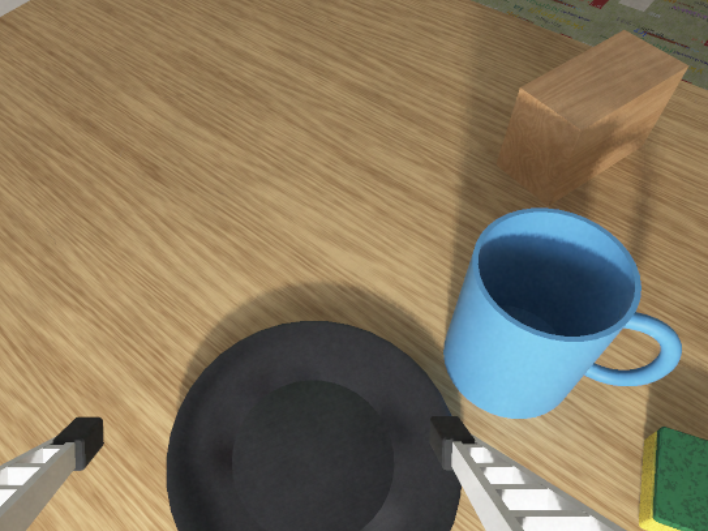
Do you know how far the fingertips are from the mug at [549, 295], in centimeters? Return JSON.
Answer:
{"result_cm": 29.5}
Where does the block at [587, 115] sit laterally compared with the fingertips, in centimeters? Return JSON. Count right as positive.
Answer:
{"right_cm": 21.4}
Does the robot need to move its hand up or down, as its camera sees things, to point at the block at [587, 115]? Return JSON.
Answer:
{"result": "up"}
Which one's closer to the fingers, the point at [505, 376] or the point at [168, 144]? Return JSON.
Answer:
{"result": "point at [505, 376]"}
